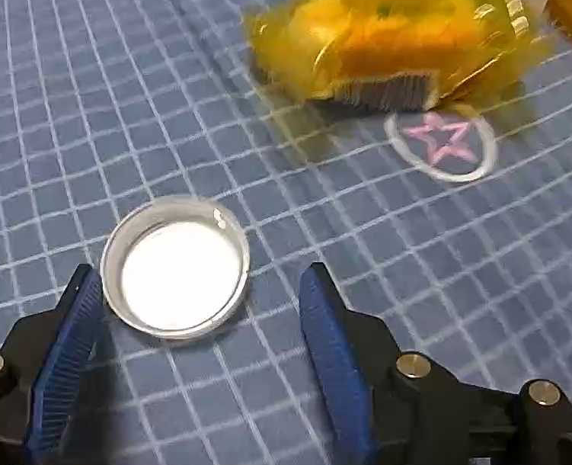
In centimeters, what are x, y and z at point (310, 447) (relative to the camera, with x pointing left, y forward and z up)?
(-0.8, 11.7, -5.8)

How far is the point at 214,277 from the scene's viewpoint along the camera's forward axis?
0.13 m

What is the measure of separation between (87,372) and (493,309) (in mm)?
121

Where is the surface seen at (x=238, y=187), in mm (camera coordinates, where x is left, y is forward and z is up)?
(15, 150, 14)

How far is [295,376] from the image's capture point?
12.5 cm

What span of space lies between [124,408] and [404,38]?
0.14 metres

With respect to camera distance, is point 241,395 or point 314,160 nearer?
point 241,395

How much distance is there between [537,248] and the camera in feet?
0.48

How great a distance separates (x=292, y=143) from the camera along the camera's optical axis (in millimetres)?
159

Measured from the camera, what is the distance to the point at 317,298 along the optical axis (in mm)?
112

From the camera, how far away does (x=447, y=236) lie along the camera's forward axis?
0.15 meters

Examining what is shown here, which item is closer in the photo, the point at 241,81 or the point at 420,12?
the point at 420,12

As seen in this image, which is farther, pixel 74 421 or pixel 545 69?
pixel 545 69

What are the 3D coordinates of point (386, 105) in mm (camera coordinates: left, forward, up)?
(-38, 164, 45)

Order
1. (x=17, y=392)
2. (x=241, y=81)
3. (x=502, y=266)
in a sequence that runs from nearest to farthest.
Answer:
1. (x=17, y=392)
2. (x=502, y=266)
3. (x=241, y=81)

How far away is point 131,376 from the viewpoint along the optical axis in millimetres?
122

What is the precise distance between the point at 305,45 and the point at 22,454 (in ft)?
0.45

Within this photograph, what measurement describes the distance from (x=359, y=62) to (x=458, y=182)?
53 millimetres

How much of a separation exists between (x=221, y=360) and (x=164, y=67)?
0.12m

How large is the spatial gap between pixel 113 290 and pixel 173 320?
19mm

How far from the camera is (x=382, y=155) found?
0.521ft

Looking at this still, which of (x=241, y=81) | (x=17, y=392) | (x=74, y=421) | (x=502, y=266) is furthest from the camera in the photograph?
(x=241, y=81)

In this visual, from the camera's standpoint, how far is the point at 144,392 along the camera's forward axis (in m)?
0.12
